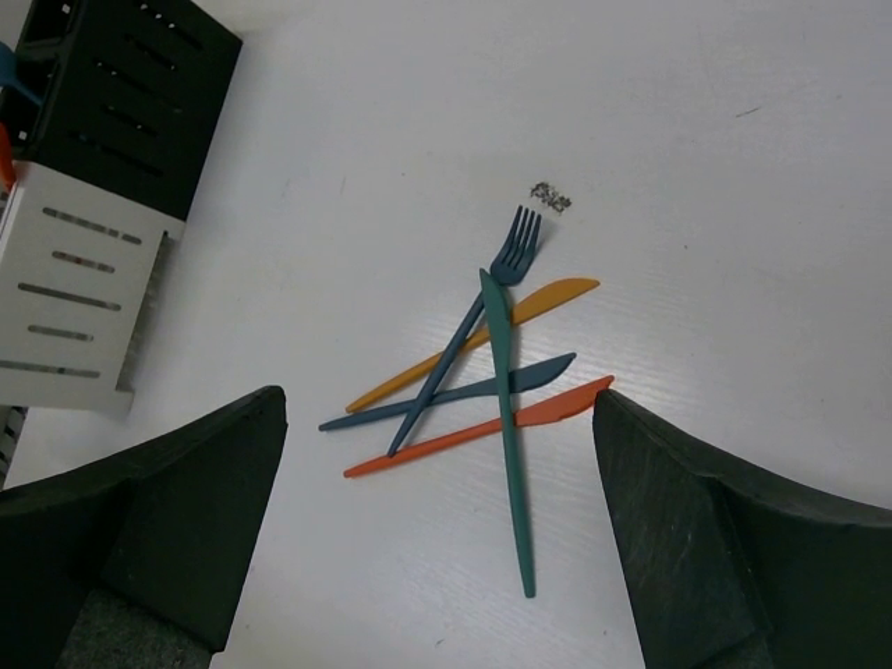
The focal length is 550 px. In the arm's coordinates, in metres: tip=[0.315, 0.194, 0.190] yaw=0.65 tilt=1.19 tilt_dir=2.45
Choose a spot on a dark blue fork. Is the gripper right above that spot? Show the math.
Dark blue fork: at (450, 351)
Spot straight below the gripper: (608, 438)
Error right in the image ≈ -0.091 m
Error up in the image ≈ 0.054 m
Image right, in the arm's axes = (cos(yaw), sin(yaw)) = (cos(0.65), sin(0.65)) = (0.796, 0.605)
Image up, in the arm's axes = (-sin(yaw), cos(yaw)) = (-0.605, 0.796)
Move = error right × image right + error up × image up = -0.091 × (0.796, 0.605) + 0.054 × (-0.605, 0.796) = (-0.105, -0.012) m
New position = tip + move = (0.315, 0.194) + (-0.105, -0.012) = (0.210, 0.182) m
Length of the move = √((-0.105)² + (-0.012)²) = 0.106 m
Lined up (within 0.02 m)? 0.106 ≥ 0.02, so no
